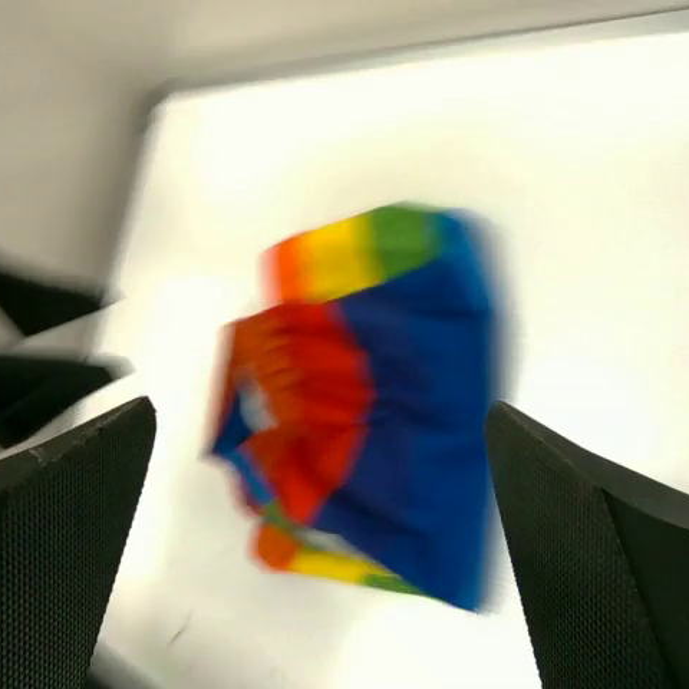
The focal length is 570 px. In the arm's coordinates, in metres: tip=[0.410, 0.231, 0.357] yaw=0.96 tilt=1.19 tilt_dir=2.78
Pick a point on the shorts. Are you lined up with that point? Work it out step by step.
Shorts: pixel (363, 395)
Going straight down, the gripper lands at: (568, 458)
Gap right in the picture ≈ -0.162 m
Gap up in the picture ≈ 0.057 m
Picture right, in the arm's axes = (cos(yaw), sin(yaw)) = (cos(0.96), sin(0.96)) = (0.574, 0.819)
Picture up, in the arm's axes = (-sin(yaw), cos(yaw)) = (-0.819, 0.574)
Move = gap right × picture right + gap up × picture up = -0.162 × (0.574, 0.819) + 0.057 × (-0.819, 0.574) = (-0.140, -0.100) m
New position = tip + move = (0.410, 0.231) + (-0.140, -0.100) = (0.270, 0.131) m
Distance to move = √((-0.140)² + (-0.100)²) = 0.172 m
Lined up (within 0.02 m)? 0.172 ≥ 0.02, so no
